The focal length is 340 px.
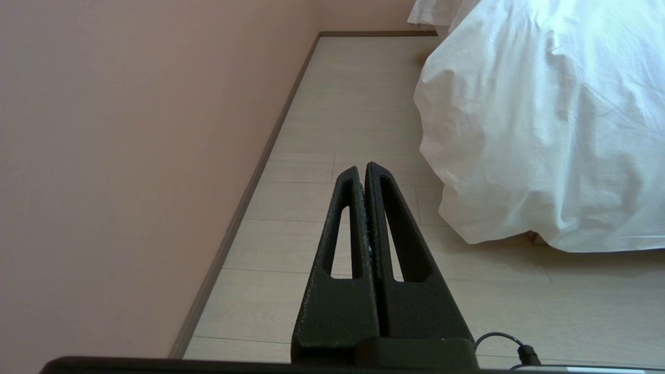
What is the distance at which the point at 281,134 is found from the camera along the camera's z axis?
1.508 metres

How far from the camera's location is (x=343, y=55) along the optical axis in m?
2.405

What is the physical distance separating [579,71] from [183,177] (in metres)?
0.799

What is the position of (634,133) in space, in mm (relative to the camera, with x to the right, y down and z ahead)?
(538, -103, 605)

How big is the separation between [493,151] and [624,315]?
0.512m

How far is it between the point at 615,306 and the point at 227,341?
904 millimetres

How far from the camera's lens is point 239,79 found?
1047mm

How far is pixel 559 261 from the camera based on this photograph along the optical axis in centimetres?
90.5

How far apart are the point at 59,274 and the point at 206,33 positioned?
0.629m

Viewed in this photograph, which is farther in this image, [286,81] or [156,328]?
[286,81]

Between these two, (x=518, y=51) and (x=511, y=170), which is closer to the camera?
(x=518, y=51)

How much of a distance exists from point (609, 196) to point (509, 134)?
228 millimetres

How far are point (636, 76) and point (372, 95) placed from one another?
1.305m

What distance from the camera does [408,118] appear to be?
1591mm

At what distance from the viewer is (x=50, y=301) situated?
0.425 metres

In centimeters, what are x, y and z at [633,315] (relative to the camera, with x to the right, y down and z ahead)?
(68.7, 28.7, 77.6)

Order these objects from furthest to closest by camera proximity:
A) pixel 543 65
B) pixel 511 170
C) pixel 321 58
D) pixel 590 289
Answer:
pixel 321 58 → pixel 590 289 → pixel 511 170 → pixel 543 65

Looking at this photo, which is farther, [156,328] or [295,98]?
[295,98]

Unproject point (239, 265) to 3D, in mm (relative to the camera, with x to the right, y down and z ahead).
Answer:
(-257, 204, 927)

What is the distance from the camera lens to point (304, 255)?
0.951 metres

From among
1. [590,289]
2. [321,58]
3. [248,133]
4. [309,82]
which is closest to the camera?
[590,289]

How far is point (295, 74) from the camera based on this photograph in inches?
72.29

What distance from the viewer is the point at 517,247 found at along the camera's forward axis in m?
0.947
